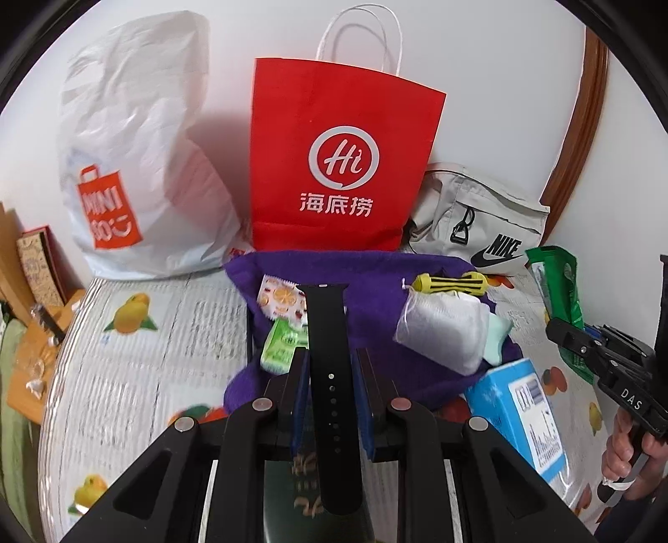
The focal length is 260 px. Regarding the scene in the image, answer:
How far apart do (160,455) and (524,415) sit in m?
0.30

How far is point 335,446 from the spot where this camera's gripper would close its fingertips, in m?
0.05

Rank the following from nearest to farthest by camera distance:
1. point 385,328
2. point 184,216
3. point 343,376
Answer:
point 343,376
point 184,216
point 385,328

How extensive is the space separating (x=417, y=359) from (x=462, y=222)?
9.30 inches

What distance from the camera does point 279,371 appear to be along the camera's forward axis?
0.741 feet

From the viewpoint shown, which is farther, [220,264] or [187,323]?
[220,264]

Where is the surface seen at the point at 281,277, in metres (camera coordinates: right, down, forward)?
(-0.061, -0.017, 0.323)

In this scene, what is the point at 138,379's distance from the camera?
8.08 inches

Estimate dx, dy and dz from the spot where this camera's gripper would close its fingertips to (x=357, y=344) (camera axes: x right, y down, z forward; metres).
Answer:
(0.031, 0.027, 0.155)

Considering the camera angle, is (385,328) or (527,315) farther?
(527,315)

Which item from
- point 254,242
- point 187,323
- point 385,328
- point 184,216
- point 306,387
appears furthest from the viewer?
point 254,242

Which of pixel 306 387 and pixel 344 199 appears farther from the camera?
pixel 344 199

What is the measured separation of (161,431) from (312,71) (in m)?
0.39

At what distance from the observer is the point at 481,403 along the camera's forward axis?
22.6 cm

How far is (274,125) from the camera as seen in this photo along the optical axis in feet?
0.79

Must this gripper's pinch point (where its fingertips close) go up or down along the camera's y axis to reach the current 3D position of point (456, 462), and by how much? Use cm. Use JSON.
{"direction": "down", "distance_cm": 2.0}

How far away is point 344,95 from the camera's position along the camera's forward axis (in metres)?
0.22

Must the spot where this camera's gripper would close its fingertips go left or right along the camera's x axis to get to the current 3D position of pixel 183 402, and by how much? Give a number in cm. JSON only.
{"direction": "left", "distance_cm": 14.3}

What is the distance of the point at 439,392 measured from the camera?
22.3 centimetres

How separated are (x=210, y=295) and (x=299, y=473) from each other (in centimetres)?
23.8

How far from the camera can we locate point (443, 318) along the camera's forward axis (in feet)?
0.88

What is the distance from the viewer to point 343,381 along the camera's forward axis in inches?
4.64

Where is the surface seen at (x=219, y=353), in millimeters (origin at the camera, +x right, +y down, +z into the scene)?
(-118, 67, 251)

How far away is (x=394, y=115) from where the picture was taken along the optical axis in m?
0.24

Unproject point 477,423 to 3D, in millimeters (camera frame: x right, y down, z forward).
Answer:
(47, 43, 64)

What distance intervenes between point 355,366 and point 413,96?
0.30 metres

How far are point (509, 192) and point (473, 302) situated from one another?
0.873ft
